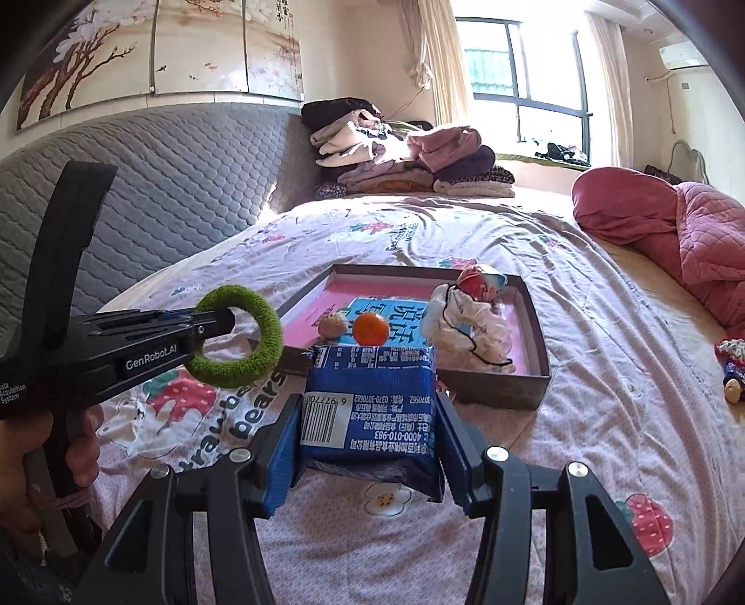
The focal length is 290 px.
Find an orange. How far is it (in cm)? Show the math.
Pixel: (371, 330)
Edge pixels: (352, 328), (389, 328)
Apparent span = 389 - 352 = 37 px
Physical span ≈ 3.7 cm
Depth = focal length * physical span / apparent span = 290 * 3.7 / 37 = 29.0 cm
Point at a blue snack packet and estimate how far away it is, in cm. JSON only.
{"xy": [368, 399], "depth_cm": 9.9}
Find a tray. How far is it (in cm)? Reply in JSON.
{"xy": [340, 284], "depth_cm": 45.6}
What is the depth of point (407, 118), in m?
2.198
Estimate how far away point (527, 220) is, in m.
0.664
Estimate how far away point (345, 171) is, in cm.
130.3
